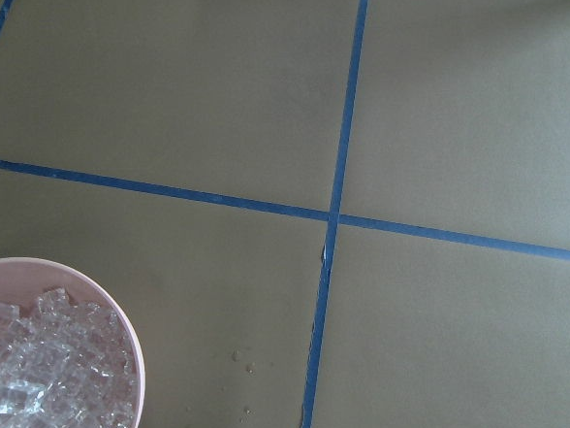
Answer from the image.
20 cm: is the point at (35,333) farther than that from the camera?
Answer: Yes
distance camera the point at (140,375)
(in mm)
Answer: Maybe 331 mm.
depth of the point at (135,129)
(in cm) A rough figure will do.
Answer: Roughly 48 cm from the viewpoint.
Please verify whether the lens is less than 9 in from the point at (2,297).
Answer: No
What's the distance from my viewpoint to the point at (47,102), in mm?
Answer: 479 mm, roughly.
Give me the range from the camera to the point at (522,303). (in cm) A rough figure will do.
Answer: 45 cm, roughly.
